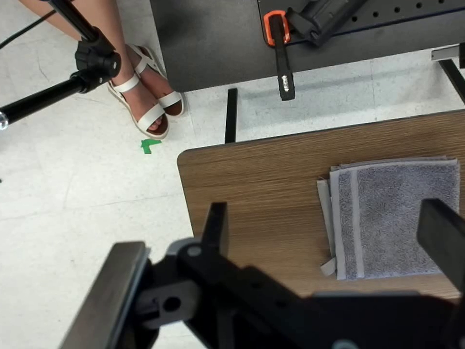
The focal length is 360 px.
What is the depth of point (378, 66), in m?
1.141
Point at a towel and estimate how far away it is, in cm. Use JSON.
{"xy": [387, 217], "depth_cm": 51.5}
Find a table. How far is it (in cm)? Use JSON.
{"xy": [260, 189], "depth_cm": 54.1}
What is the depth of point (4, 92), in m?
1.289
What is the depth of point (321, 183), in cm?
52.4
